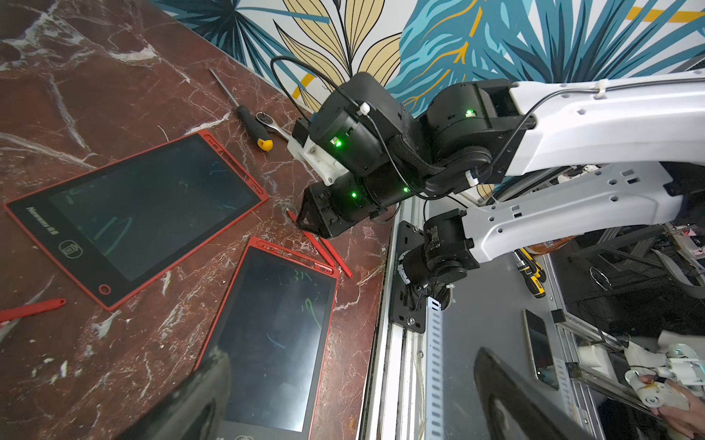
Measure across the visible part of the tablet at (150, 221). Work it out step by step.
Actual size ≈ 14.3 cm
Opposite edges: (109, 164), (179, 261)
Size in pixels = sqrt((179 - 109)^2 + (261 - 164)^2) = 120 px
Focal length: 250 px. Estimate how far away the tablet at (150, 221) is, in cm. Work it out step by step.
Distance from the camera = focal length * actual size / size in pixels = 250 * 14.3 / 120 = 29.8 cm
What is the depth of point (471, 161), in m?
0.20
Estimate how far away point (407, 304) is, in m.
0.42
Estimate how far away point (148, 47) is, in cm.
41.0
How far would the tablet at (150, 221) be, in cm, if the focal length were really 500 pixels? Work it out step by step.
Distance from the camera = focal length * actual size / size in pixels = 500 * 14.3 / 120 = 59.6 cm
